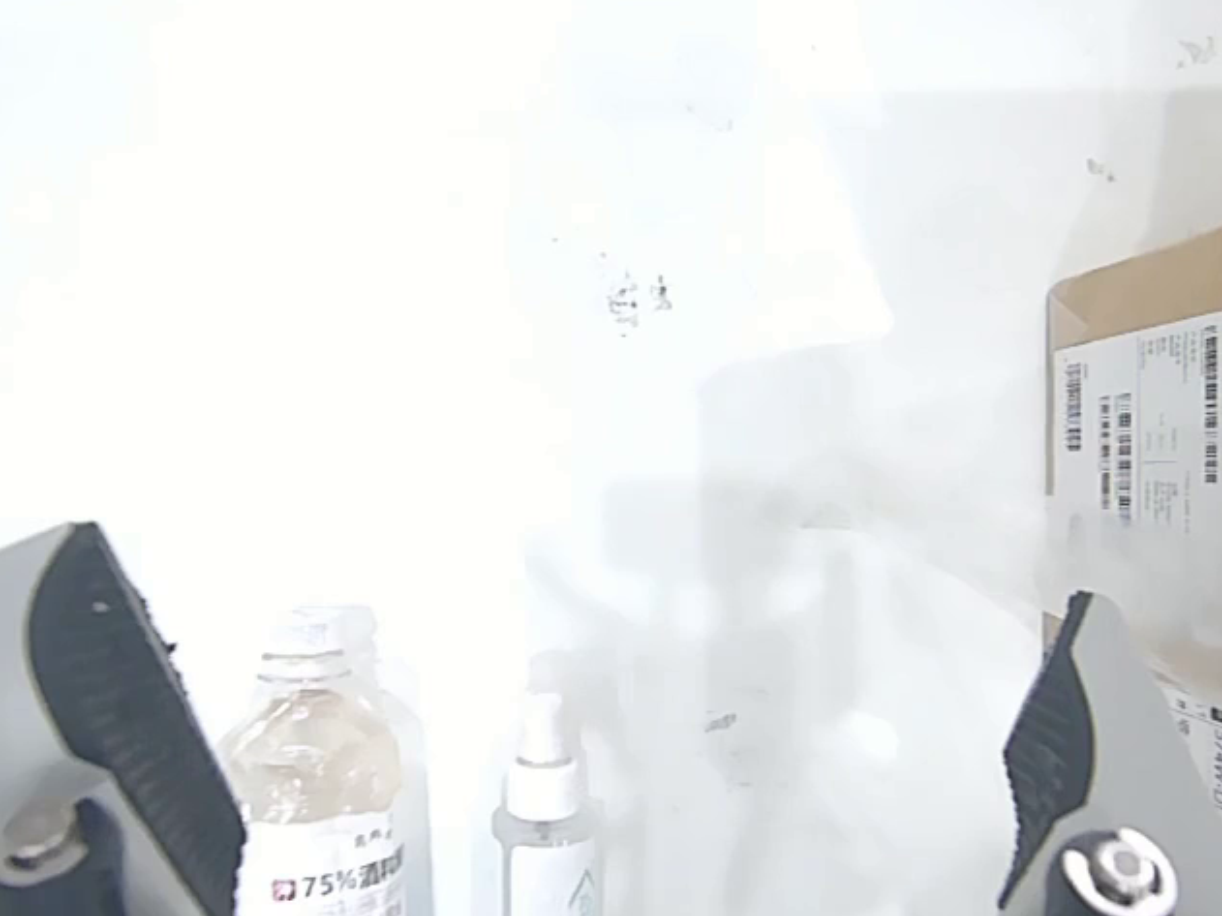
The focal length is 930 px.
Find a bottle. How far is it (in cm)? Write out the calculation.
Pixel: (550, 899)
Edge pixels: (501, 883), (599, 882)
Span in pixels = √((599 − 501)² + (883 − 882)²) = 98 px
Actual span ≈ 3.6 cm
Distance = focal length × actual span ÷ span in pixels = 930 × 3.6 ÷ 98 = 34.2 cm
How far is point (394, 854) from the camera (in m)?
0.320
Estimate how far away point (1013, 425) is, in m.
0.363
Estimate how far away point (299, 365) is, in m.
0.341
